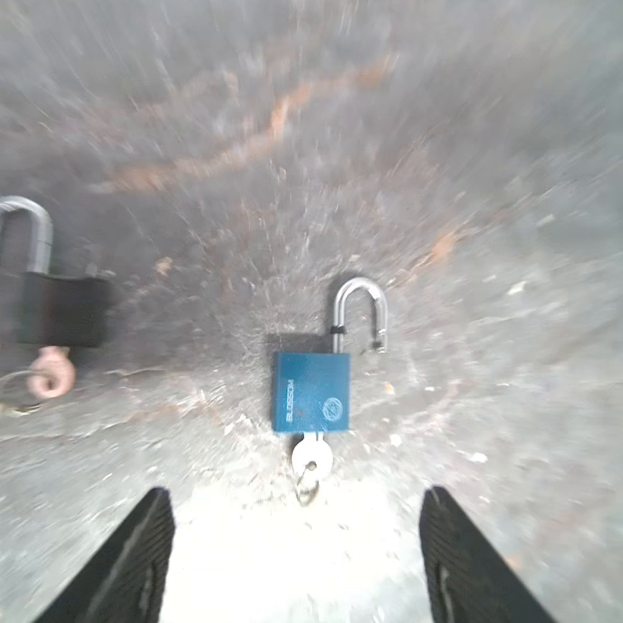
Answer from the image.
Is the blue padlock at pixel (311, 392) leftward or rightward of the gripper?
For the blue padlock at pixel (311, 392), it's right.
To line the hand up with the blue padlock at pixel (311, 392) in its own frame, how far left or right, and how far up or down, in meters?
The gripper should go 0.01m right and 0.04m down.
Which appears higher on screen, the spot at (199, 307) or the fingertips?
The spot at (199, 307) is higher in the image.
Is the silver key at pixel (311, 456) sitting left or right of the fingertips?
Right, judging by the image.
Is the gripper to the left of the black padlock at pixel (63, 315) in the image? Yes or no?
no
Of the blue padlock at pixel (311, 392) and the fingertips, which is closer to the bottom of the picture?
The fingertips are nearer the bottom of the picture than the blue padlock at pixel (311, 392).
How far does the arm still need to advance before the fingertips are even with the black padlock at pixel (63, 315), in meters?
0.08m ahead.
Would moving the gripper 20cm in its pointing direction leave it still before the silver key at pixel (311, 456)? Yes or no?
no
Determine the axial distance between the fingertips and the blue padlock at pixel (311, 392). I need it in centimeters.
Roughly 8cm ahead of the tips.
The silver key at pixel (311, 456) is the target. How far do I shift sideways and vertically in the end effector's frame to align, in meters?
You'd move 0.01m right and 0.07m down.
